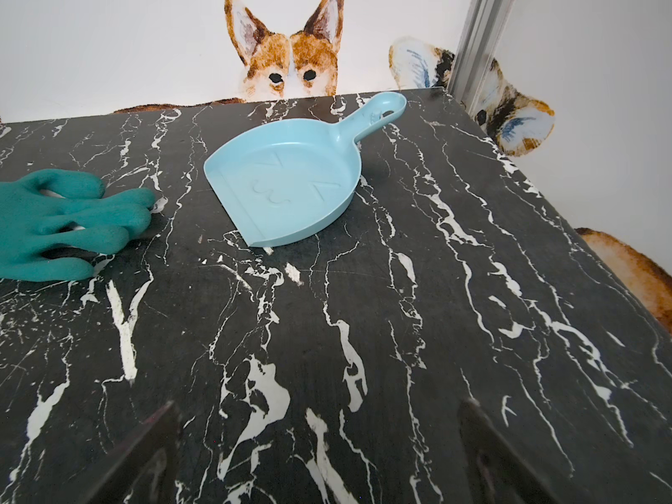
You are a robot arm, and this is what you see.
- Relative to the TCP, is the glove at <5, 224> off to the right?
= No.
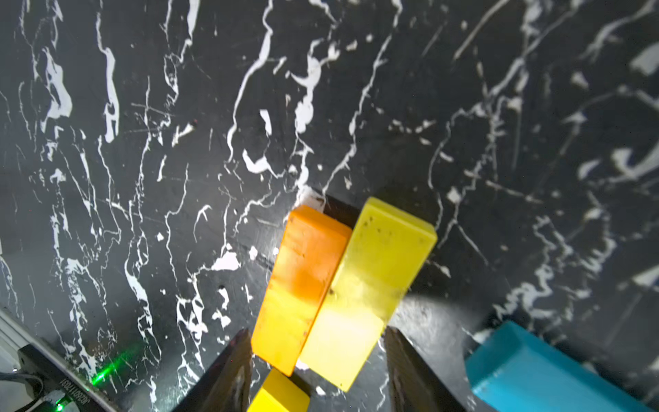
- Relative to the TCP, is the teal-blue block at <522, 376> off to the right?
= Yes.
